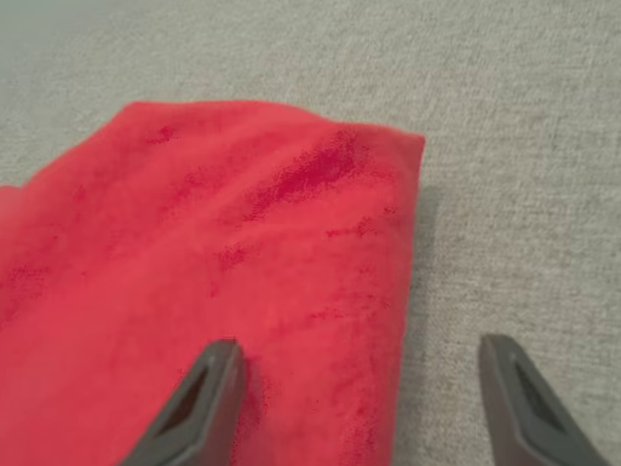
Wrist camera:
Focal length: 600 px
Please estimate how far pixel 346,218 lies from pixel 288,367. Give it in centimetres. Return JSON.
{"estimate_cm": 3.6}
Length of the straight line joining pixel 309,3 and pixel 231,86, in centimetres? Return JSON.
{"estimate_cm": 5.6}
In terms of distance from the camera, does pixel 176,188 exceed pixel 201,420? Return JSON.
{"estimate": true}
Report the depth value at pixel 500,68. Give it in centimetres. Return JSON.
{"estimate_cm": 18.0}
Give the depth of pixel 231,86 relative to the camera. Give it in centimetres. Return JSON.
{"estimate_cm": 23.9}
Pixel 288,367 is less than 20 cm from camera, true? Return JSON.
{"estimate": true}
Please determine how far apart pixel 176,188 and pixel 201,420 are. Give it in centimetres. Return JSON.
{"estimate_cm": 7.7}
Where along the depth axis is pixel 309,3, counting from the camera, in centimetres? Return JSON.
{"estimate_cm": 26.4}
